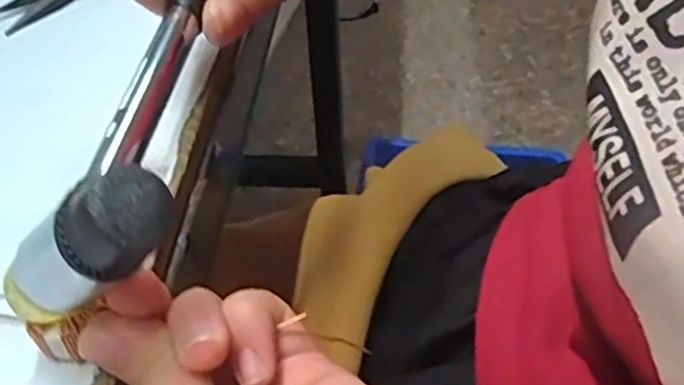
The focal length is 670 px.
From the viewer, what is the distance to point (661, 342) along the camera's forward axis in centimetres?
16.1

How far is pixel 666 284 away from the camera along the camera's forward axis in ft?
0.525

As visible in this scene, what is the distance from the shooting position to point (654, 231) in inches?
6.51

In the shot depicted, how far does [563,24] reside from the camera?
1.620 metres

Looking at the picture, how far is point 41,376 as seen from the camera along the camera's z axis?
187mm

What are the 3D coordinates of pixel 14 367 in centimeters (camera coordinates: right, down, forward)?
(-9.7, 5.1, 18.9)

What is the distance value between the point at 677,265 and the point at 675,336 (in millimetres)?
15

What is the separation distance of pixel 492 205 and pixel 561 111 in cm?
111.8

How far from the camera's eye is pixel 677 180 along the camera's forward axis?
168mm

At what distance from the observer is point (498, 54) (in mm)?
1564

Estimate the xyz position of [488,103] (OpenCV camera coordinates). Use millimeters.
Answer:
(298, -192, 1451)

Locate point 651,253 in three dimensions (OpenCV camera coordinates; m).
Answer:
(0.069, 0.013, 0.166)

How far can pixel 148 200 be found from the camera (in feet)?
0.479

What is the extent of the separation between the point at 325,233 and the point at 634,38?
9.83 inches

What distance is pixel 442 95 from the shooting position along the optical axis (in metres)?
1.475
